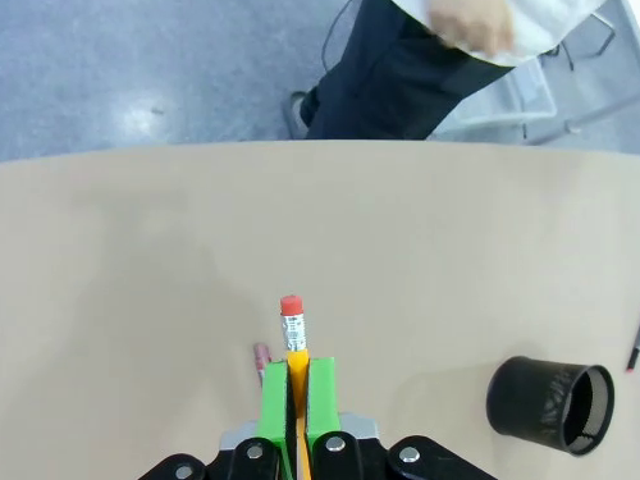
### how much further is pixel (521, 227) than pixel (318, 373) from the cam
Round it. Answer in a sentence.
That's about 0.31 metres.

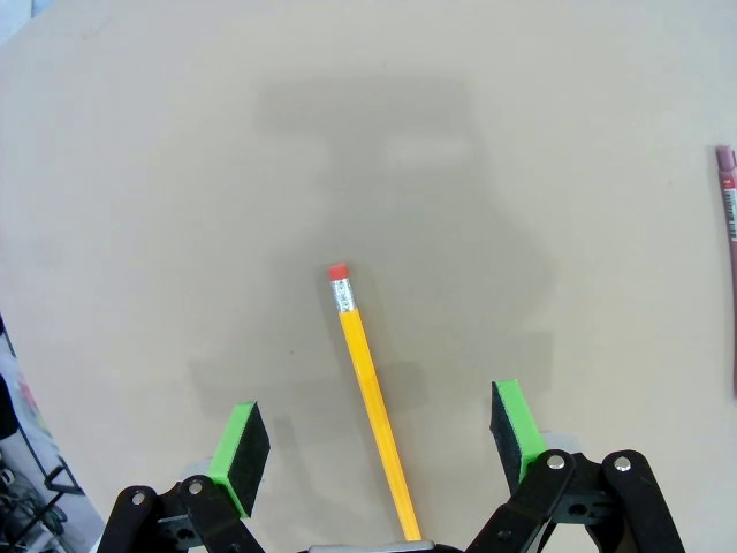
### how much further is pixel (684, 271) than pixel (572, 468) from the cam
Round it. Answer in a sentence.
That's about 0.06 metres.

